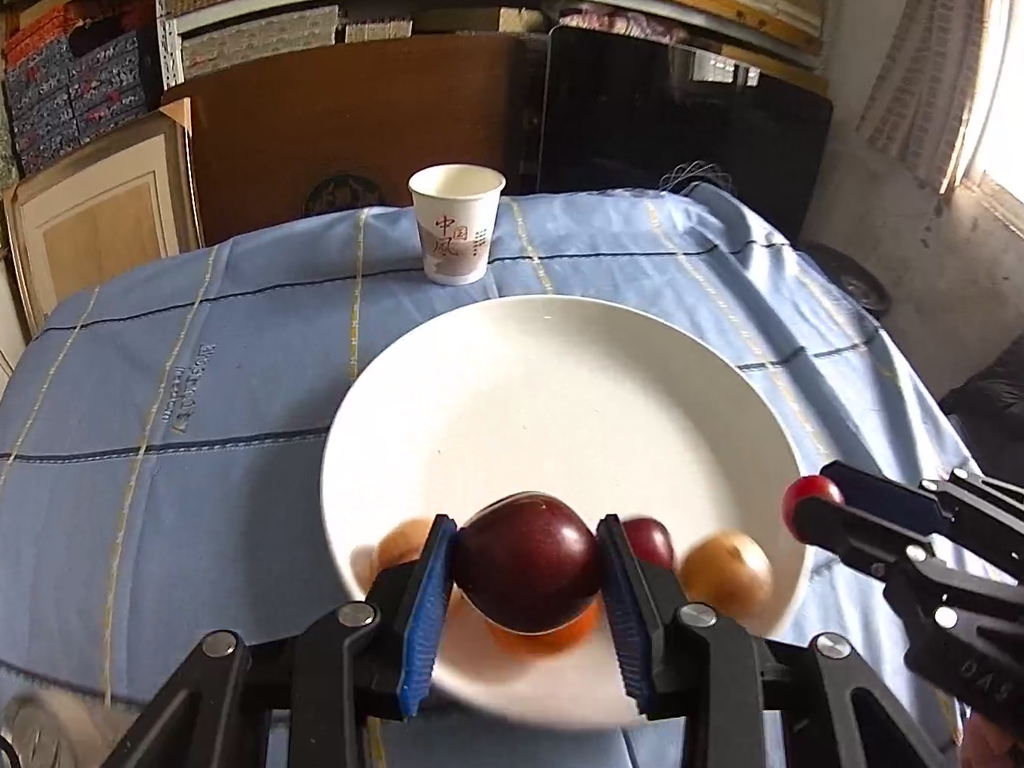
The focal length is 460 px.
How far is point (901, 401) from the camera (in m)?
0.31
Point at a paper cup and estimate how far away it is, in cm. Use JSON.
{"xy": [455, 233], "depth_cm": 32.6}
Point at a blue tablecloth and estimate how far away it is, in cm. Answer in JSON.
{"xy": [179, 400], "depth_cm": 26.1}
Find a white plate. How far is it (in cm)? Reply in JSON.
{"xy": [561, 386], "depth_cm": 29.3}
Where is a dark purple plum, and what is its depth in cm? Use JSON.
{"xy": [527, 569], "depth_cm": 10.3}
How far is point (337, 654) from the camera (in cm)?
6.5
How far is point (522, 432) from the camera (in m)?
0.27
